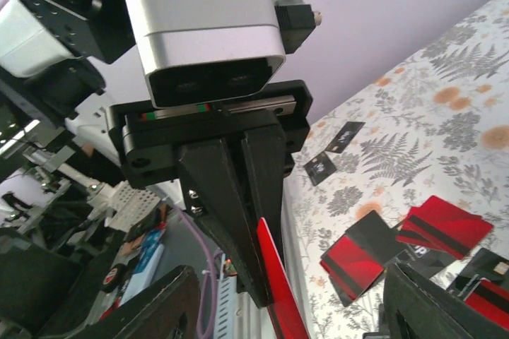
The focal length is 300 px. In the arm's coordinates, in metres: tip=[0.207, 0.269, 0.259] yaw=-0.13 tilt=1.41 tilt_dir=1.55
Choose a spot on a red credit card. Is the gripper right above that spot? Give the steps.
Red credit card: pixel (284, 314)
Spot straight below the gripper: below the image
Gap right in the image ≈ -0.027 m
Gap up in the image ≈ 0.011 m
Image right, in the arm's axes = (cos(yaw), sin(yaw)) = (cos(-0.13), sin(-0.13)) = (0.992, -0.130)
Image up, in the arm's axes = (-sin(yaw), cos(yaw)) = (0.130, 0.992)
Move = gap right * image right + gap up * image up = -0.027 * (0.992, -0.130) + 0.011 * (0.130, 0.992) = (-0.025, 0.014) m
Goal = tip + move = (0.207, 0.269) + (-0.025, 0.014) = (0.182, 0.283) m
Distance to move = sqrt((-0.025)^2 + 0.014^2) = 0.029 m
Lined up (within 0.02 m)? 0.029 >= 0.02, so no
